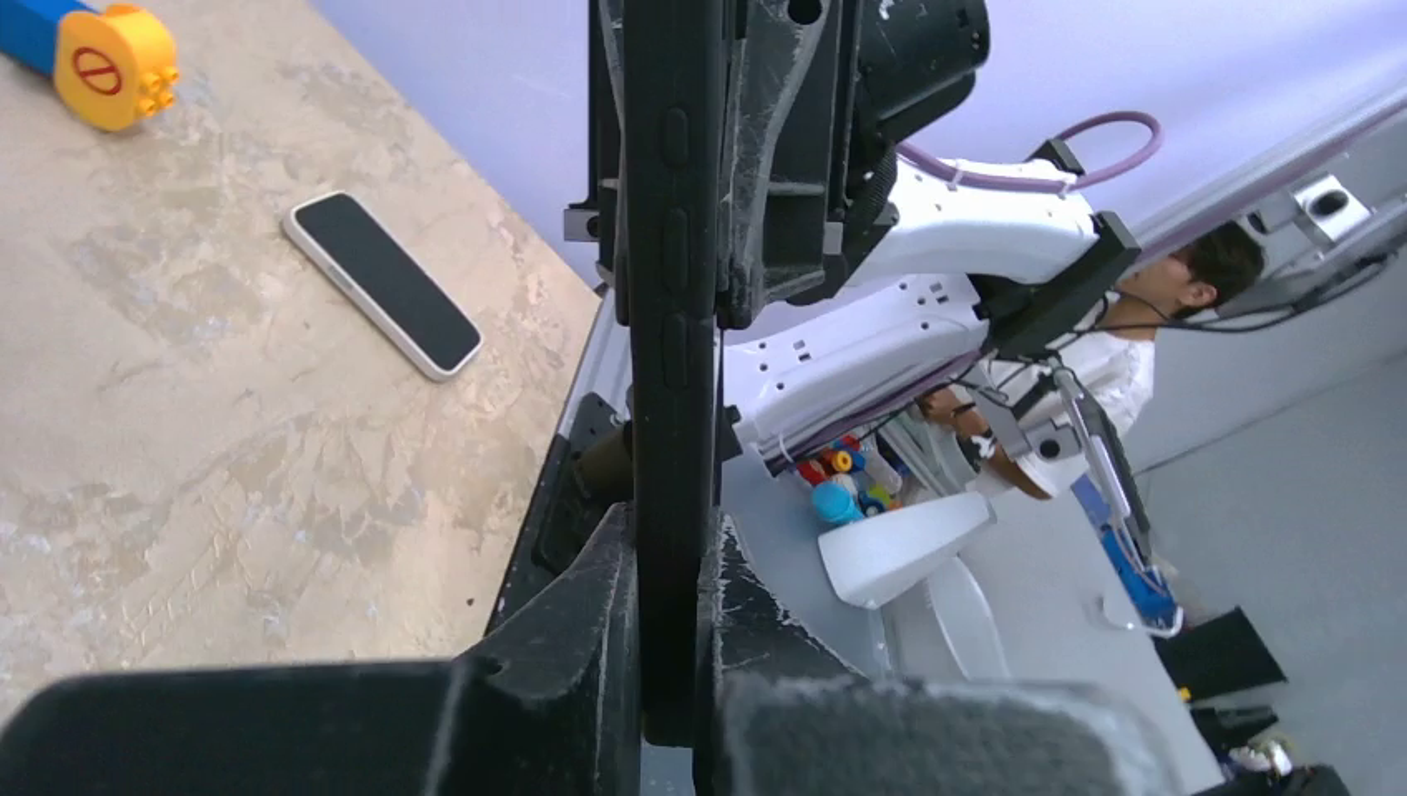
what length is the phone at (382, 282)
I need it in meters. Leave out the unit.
0.151

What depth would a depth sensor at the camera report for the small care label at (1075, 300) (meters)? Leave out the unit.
small care label not found

